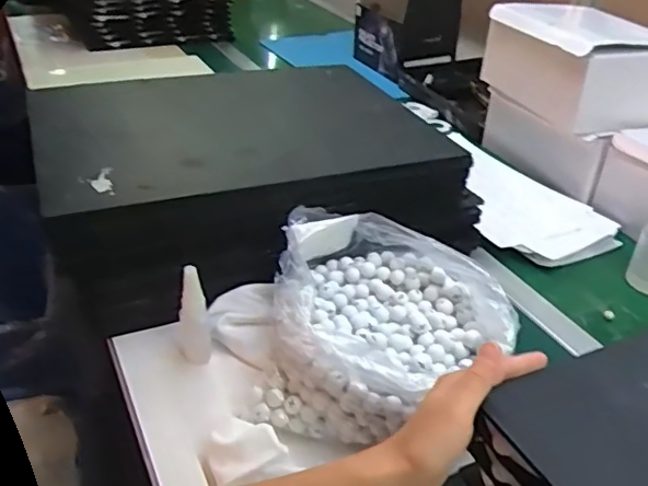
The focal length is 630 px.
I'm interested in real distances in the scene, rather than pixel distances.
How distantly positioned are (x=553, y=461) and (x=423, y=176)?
0.426 meters

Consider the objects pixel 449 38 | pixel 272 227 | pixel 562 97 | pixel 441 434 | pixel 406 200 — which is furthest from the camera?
pixel 449 38

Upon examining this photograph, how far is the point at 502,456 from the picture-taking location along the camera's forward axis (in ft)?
1.405

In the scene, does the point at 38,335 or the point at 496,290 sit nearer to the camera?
the point at 496,290

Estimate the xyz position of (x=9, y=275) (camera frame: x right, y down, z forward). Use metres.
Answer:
(-0.672, 0.069, 1.352)

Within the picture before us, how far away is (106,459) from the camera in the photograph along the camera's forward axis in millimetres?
879

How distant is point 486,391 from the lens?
0.417 m

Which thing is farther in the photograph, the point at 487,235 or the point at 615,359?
the point at 487,235

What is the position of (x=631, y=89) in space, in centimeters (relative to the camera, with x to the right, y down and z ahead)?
(43.9, -22.0, 90.4)

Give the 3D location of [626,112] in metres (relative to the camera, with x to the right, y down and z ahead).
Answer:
(0.452, -0.195, 0.945)

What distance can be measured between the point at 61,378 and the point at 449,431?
0.770m

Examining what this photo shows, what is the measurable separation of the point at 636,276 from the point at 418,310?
0.347 meters

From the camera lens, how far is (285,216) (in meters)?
0.668

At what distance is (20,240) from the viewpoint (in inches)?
52.64

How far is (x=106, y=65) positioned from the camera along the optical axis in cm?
131.1

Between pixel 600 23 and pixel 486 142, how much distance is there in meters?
0.301

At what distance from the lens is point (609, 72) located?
87.2cm

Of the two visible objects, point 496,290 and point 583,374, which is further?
point 496,290

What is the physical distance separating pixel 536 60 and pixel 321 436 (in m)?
0.729

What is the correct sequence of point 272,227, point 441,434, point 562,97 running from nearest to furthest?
point 441,434, point 272,227, point 562,97

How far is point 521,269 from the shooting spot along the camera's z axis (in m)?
0.829

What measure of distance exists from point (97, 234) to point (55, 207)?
0.046 metres

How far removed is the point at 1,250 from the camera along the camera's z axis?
1333mm
